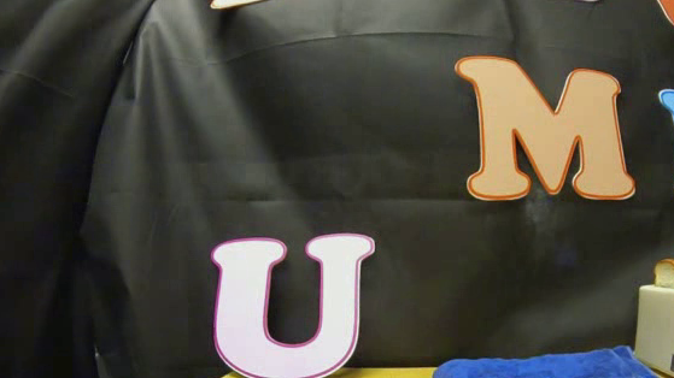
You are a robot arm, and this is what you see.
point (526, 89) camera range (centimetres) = 63.4
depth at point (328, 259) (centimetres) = 66.2
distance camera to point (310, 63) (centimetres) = 75.2
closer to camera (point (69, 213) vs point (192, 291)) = point (69, 213)
